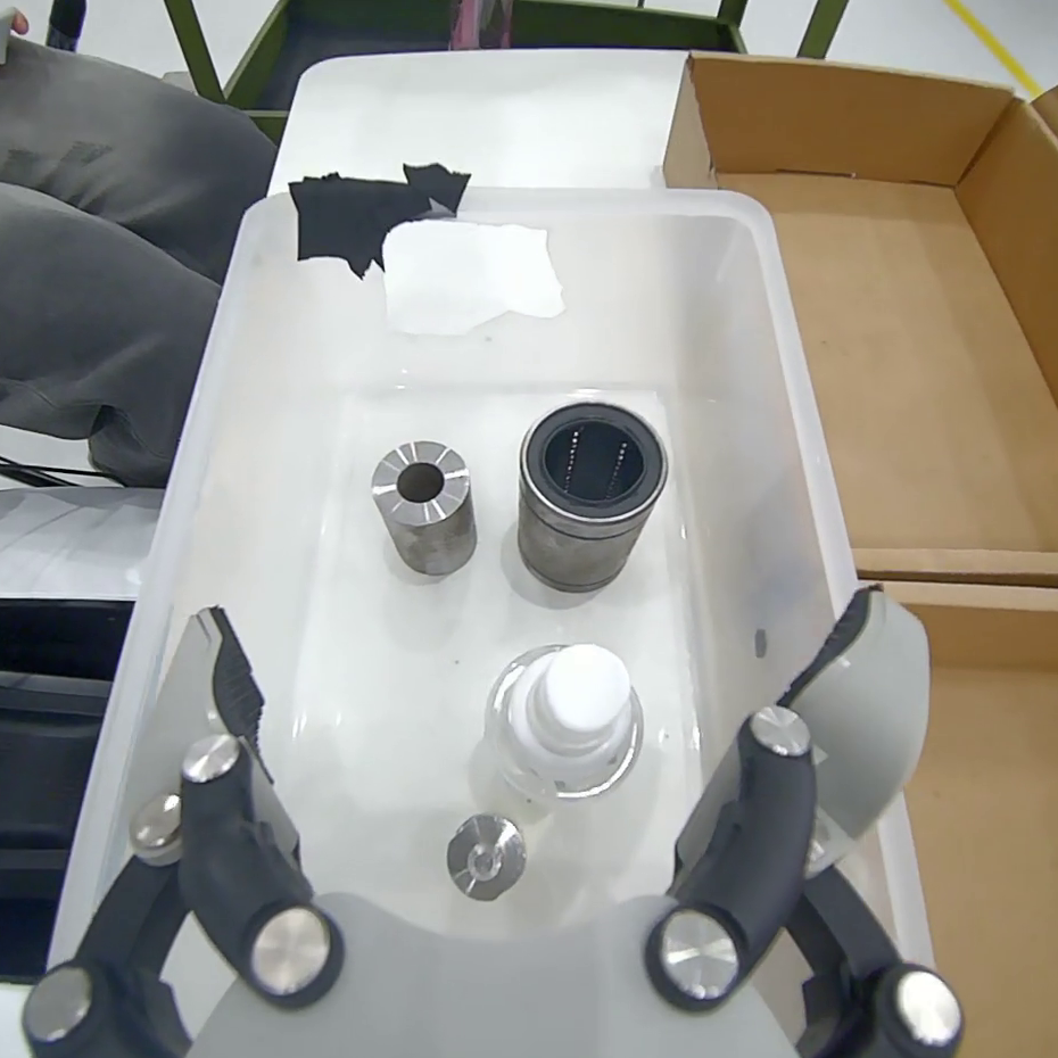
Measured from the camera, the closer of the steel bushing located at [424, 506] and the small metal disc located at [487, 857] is the small metal disc.
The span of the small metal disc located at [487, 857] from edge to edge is 24 millimetres.
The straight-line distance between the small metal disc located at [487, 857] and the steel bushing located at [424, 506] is 123 millimetres.
